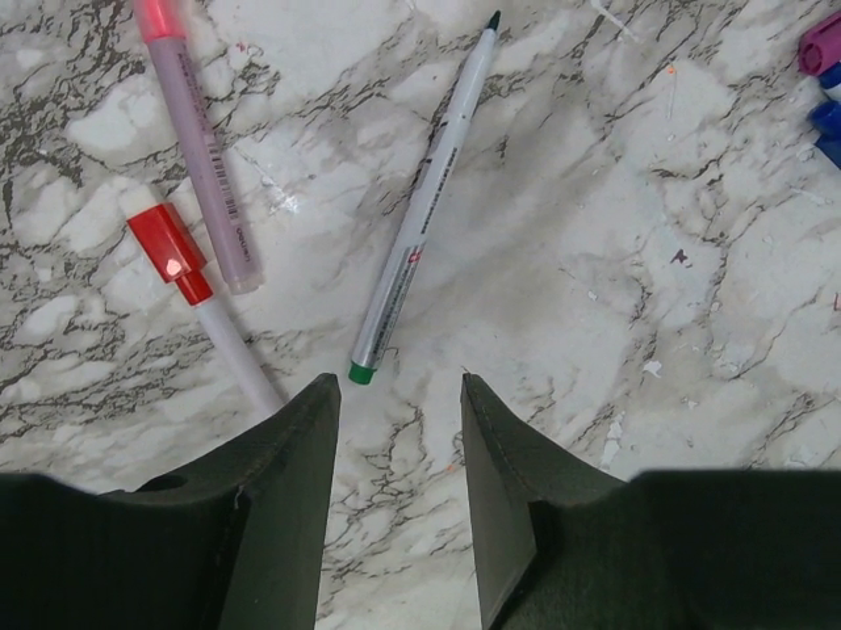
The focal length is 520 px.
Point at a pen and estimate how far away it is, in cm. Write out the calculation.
Position in the image: (162, 29)
Opposite edges: (181, 149), (216, 138)
Size in the image = sqrt((216 - 181)^2 + (149 - 138)^2) = 37 px
Real size: about 1.1 cm
Depth = focal length * real size / size in the image = 520 * 1.1 / 37 = 15.5 cm
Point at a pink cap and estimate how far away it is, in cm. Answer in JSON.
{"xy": [812, 64], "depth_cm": 18.4}
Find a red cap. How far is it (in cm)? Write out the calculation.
Position in the image: (159, 229)
Opposite edges: (147, 210), (201, 300)
Size in the image = sqrt((201 - 147)^2 + (300 - 210)^2) = 105 px
Real size: about 3.3 cm
Depth = focal length * real size / size in the image = 520 * 3.3 / 105 = 16.3 cm
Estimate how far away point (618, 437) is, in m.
0.22
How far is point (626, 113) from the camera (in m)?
0.18
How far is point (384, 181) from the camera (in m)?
0.18
